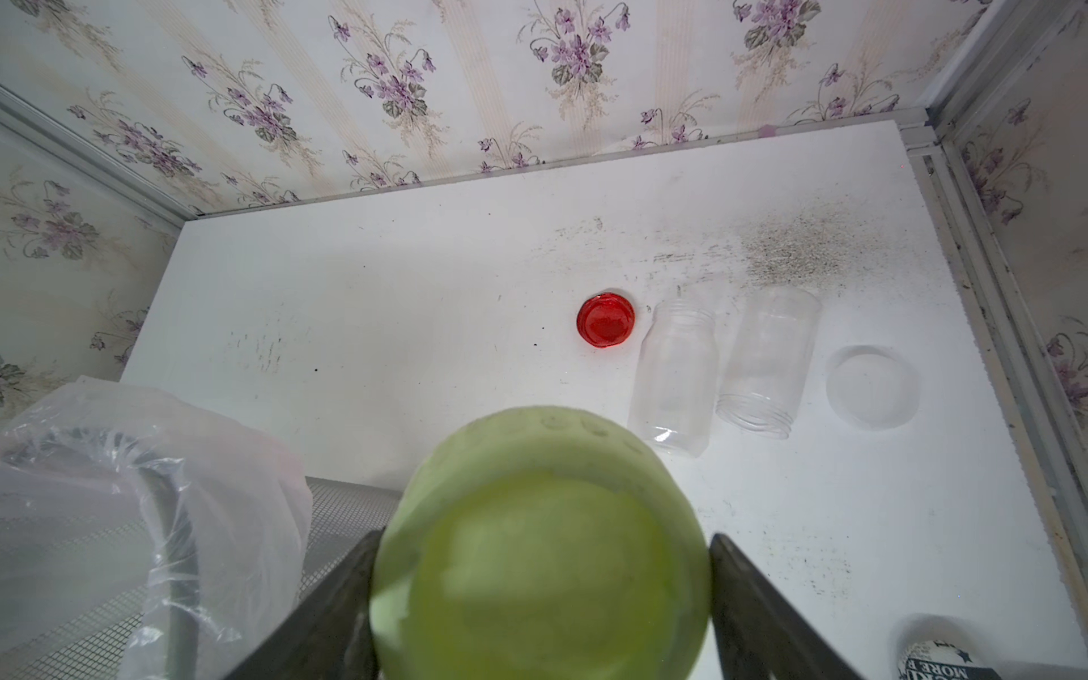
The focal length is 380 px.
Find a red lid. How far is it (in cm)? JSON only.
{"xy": [607, 322], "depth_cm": 43.8}
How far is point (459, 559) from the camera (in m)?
0.081
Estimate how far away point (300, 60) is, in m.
0.467
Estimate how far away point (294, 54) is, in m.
0.460
